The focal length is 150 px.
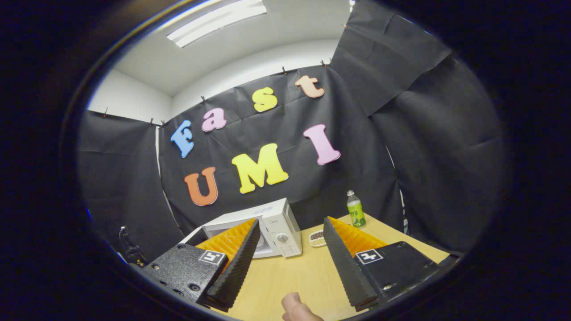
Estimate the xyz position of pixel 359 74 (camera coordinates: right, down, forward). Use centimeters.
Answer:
(51.0, -71.1, 71.9)

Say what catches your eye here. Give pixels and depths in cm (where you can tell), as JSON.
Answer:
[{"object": "wooden table", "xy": [290, 277]}, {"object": "microwave", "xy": [279, 222], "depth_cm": 50.6}, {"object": "green bottle", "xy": [354, 214], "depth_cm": 55.9}]

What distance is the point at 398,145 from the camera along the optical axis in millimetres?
684

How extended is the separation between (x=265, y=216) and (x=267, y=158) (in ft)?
1.655

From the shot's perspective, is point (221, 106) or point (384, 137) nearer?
point (384, 137)

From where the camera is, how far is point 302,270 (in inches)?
15.05

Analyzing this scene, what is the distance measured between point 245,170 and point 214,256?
911 mm

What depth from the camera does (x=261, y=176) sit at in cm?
93.1

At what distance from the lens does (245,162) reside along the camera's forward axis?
3.131 ft

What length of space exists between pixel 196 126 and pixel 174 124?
30.2 centimetres

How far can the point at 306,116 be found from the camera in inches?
37.90

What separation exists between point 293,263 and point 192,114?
4.685ft

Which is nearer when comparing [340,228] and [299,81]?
[340,228]

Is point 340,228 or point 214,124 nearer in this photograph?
point 340,228

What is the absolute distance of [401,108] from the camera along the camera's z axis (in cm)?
52.5

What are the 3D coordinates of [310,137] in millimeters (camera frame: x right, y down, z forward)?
(157, -202, 927)

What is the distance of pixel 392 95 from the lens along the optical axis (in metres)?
0.540

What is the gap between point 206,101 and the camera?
1.038 meters
